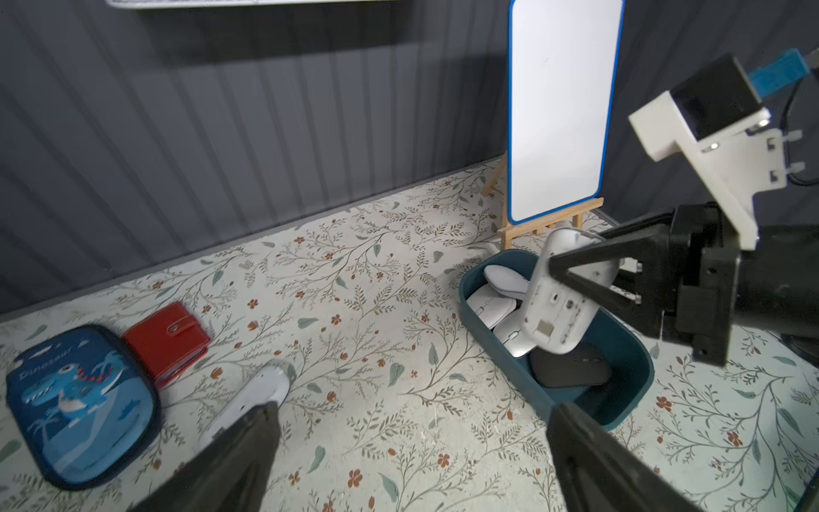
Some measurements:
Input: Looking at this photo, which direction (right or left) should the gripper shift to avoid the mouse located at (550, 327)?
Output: left
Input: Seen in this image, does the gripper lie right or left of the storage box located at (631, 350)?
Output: left
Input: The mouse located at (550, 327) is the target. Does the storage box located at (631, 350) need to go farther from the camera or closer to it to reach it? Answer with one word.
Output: closer
